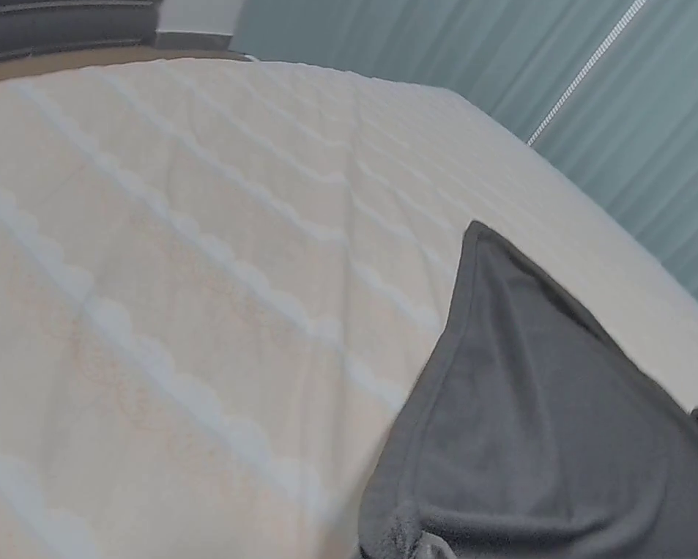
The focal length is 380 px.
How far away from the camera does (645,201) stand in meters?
1.269

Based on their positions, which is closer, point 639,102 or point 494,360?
point 494,360

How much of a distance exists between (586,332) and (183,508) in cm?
39.1

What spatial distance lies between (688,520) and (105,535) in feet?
1.373

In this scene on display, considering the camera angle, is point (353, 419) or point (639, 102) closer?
point (353, 419)

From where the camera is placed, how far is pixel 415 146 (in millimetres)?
539

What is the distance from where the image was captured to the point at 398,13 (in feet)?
4.959

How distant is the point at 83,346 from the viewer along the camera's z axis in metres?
0.152

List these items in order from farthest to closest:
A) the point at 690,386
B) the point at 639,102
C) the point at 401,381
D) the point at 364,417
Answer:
the point at 639,102
the point at 690,386
the point at 401,381
the point at 364,417

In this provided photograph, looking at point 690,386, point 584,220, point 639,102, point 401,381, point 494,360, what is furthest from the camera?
point 639,102

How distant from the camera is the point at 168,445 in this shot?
0.138m

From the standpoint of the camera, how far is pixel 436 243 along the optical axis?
34.5 centimetres

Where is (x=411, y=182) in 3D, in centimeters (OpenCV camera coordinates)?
(6.9, -11.2, 42.7)

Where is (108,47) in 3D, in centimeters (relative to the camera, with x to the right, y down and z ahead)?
(-111.6, -109.2, 150.1)

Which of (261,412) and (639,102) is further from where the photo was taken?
(639,102)

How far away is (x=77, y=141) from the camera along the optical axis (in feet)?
0.805

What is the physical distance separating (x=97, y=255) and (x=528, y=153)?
3.836ft

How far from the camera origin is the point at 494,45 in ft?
4.501

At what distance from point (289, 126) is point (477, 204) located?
0.250 meters

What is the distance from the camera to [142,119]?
0.297m

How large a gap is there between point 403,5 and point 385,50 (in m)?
0.212

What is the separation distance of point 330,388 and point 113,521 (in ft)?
0.375

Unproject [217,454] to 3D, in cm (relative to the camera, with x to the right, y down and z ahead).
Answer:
(-5.6, 7.0, 14.4)
